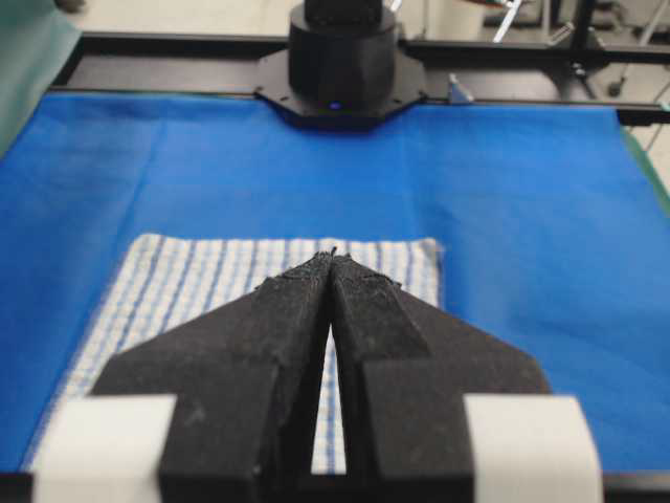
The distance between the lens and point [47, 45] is 0.732 metres.
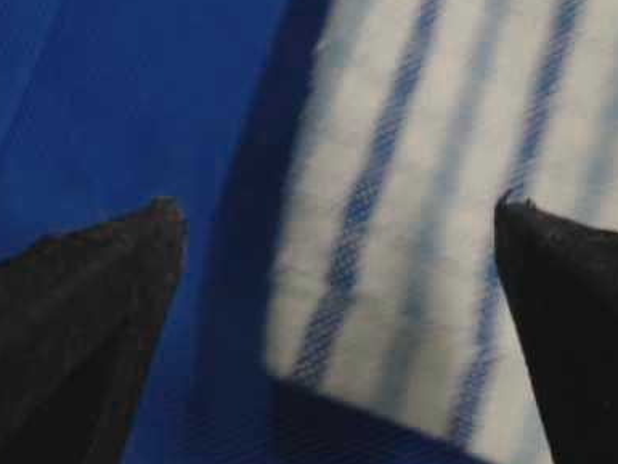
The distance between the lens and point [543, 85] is 0.180 metres.
